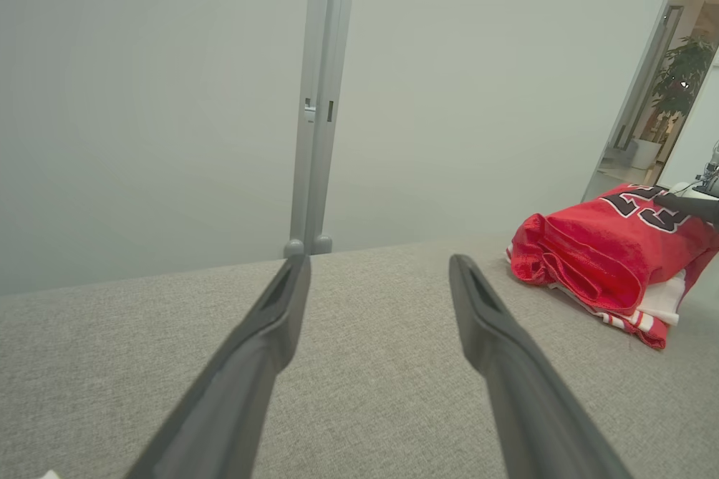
### Before the grasp: does the garment near (621,251) fit within a 10 inches grip aperture? Write 1 for yes and 0 for no.
1

### Depth of the garment near (621,251) from the viewer? Give it in inches.
14.8 inches

